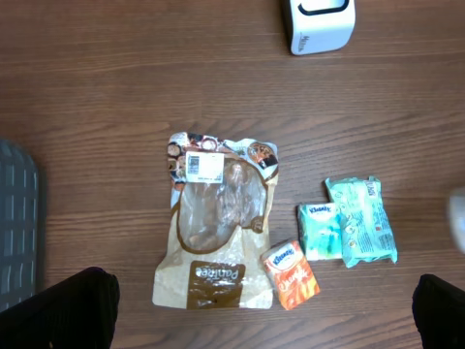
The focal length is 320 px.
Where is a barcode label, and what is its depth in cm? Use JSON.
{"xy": [203, 163], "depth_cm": 41.0}
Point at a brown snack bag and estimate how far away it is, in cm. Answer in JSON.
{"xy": [210, 272], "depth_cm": 39.6}
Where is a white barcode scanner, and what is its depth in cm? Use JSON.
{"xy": [320, 19], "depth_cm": 42.0}
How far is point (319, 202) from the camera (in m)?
0.448
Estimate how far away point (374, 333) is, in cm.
42.9
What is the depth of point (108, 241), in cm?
41.9
